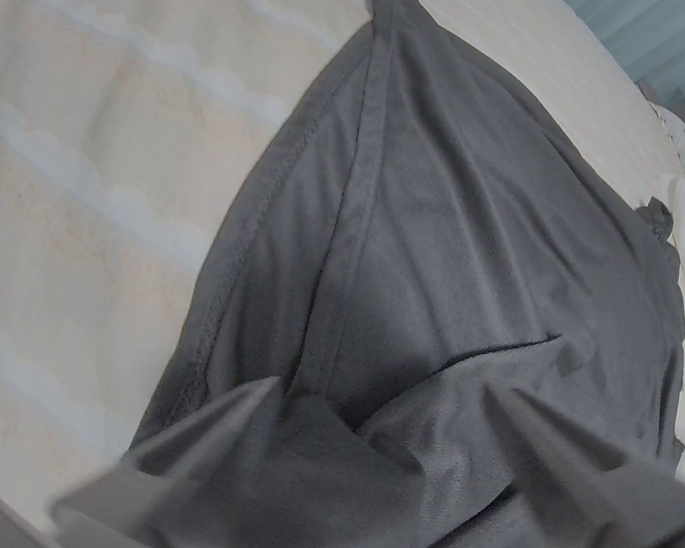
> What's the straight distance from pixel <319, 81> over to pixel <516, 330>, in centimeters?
18 centimeters
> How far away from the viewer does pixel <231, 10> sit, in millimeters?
136 millimeters
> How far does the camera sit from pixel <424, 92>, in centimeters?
16 centimeters
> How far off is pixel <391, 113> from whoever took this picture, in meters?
0.16 meters
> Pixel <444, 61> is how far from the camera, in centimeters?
18 centimeters
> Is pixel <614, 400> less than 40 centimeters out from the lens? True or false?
true
